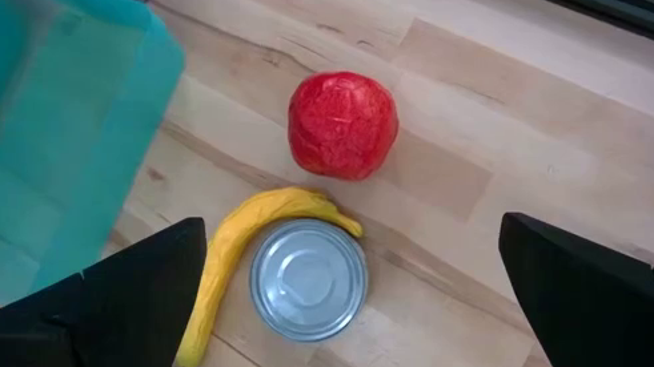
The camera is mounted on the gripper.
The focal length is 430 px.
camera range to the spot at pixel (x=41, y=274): 34 centimeters
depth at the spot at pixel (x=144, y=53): 35 centimeters
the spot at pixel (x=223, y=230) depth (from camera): 32 centimeters
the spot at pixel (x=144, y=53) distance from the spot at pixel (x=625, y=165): 37 centimeters
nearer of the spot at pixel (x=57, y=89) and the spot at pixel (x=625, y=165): The spot at pixel (x=625, y=165)
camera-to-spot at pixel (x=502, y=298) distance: 31 centimeters
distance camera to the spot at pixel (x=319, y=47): 37 centimeters
